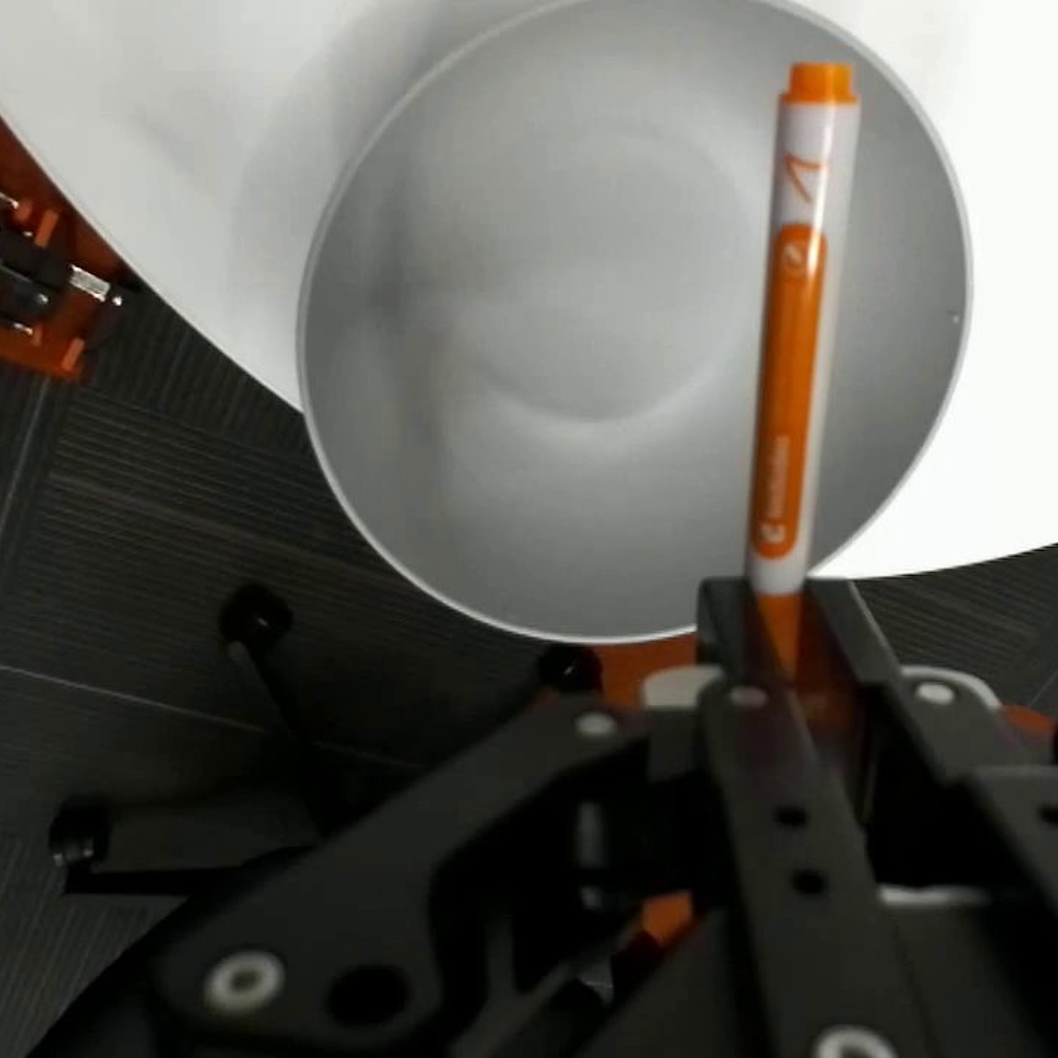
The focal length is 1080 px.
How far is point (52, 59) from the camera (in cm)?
27.1
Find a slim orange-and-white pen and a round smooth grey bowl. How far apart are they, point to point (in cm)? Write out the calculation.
Slim orange-and-white pen: at (814, 156), depth ≈ 13.8 cm
Round smooth grey bowl: at (528, 347), depth ≈ 32.6 cm
Gap across the image ≈ 4.6 cm
Depth gap = 32.6 − 13.8 = 18.8 cm
Straight-line distance = √(gap across the image² + depth gap²) = √(4.6² + 18.8²) = 19.4 cm
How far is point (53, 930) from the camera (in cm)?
141.3
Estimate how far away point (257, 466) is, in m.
1.14
